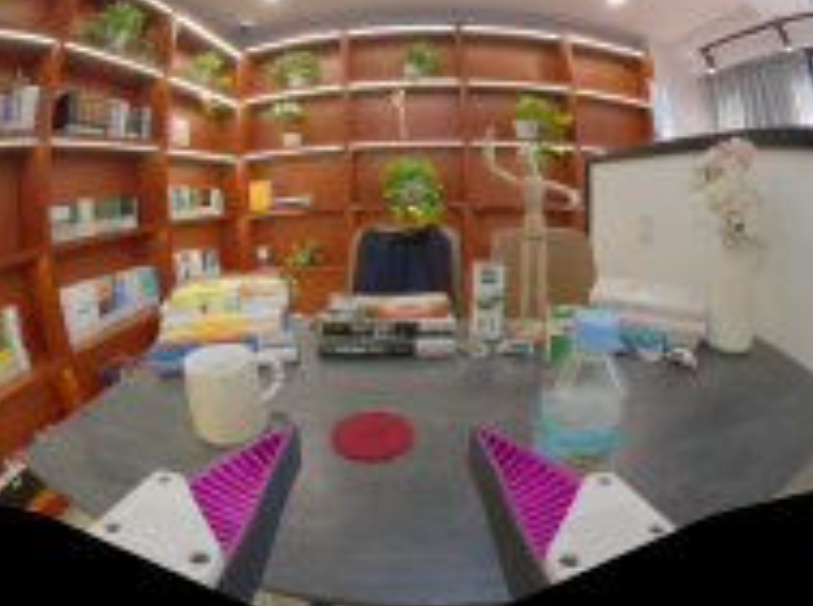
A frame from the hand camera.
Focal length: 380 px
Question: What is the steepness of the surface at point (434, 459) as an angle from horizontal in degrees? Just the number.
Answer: 0

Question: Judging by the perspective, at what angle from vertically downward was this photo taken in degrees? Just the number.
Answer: 74

